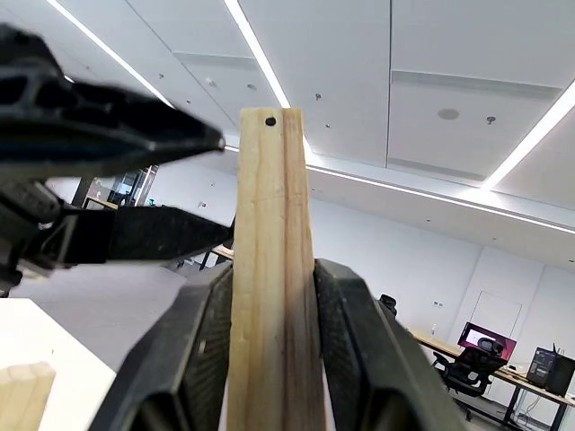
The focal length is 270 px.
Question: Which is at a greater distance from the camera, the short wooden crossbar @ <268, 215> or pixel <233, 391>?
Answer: the short wooden crossbar @ <268, 215>

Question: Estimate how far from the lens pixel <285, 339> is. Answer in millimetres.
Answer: 84 mm

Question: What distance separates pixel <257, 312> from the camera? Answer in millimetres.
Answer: 87 mm

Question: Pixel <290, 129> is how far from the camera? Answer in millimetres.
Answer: 115 mm

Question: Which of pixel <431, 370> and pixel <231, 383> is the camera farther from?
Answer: pixel <231, 383>

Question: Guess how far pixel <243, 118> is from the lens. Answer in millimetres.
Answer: 119 mm

